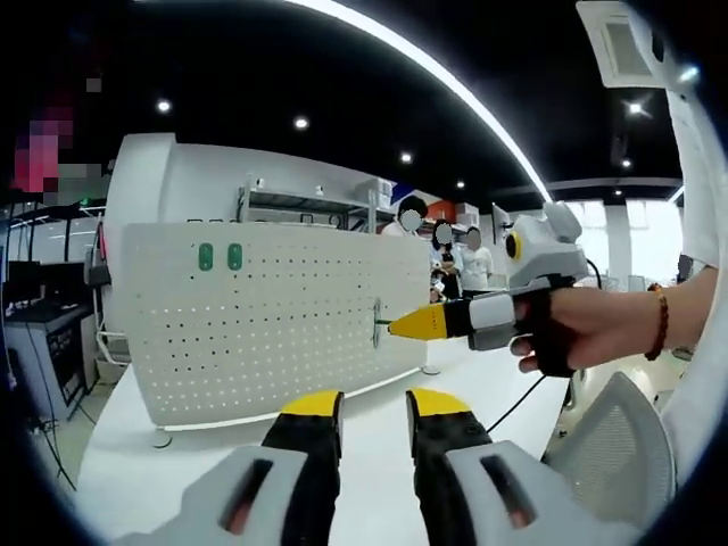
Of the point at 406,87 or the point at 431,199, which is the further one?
the point at 431,199

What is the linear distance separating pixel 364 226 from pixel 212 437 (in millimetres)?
3371

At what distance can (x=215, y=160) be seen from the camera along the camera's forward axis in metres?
2.186

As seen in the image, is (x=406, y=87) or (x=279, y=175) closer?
(x=406, y=87)

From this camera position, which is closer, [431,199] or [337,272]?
[337,272]

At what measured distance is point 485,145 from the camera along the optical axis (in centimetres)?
310.4

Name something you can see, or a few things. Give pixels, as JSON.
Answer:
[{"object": "white table", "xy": [148, 472]}, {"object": "hook", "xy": [378, 323]}]

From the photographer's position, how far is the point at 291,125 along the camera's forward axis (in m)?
2.557

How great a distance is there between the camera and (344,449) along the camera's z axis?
321 millimetres

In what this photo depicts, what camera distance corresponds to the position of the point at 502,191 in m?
4.765

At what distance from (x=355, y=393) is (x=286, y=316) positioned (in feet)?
0.845

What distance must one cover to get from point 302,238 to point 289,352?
21.5 cm

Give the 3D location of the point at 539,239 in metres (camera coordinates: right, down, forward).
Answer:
(0.138, -0.032, 0.159)

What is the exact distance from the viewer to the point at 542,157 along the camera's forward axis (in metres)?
2.993

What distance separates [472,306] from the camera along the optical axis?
0.513ft

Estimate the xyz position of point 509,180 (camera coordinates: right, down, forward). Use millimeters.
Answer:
(2966, -2095, 4221)

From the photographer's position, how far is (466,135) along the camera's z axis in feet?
9.626

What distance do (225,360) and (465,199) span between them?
5.704 metres
